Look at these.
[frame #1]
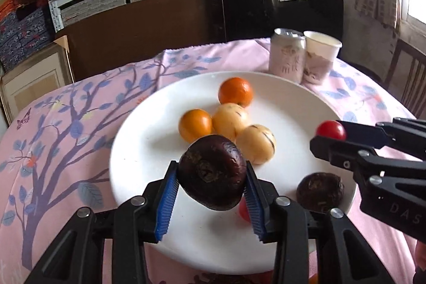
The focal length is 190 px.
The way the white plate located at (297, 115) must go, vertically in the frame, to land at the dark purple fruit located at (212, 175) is down.
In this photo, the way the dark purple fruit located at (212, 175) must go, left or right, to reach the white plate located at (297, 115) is right.
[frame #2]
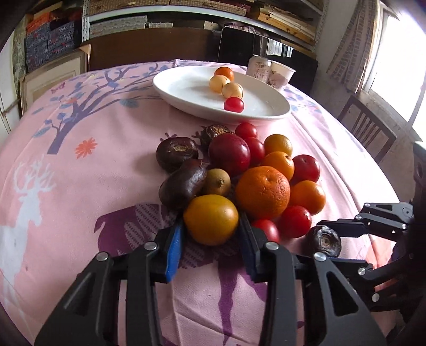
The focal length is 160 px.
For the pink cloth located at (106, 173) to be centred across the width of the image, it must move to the right.
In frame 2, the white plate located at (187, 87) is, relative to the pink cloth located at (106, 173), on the right.
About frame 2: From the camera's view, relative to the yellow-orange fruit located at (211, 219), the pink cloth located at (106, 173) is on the left.
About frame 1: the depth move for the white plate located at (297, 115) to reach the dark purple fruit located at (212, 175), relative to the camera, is closer
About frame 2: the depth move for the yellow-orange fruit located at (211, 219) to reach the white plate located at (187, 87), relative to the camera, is farther
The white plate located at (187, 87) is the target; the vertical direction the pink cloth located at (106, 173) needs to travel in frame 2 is up.
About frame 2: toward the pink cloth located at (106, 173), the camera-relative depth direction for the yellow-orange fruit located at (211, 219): farther
